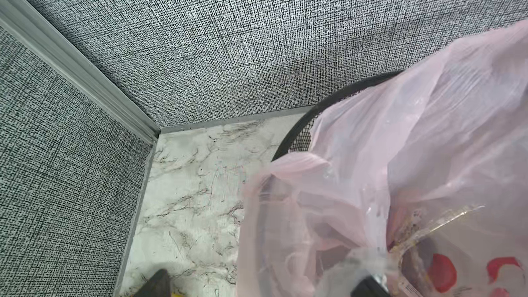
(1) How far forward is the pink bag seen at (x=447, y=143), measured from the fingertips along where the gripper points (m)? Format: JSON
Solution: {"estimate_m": 0.110}
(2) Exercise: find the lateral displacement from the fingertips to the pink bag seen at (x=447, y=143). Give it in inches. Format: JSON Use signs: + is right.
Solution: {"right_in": 6.4}
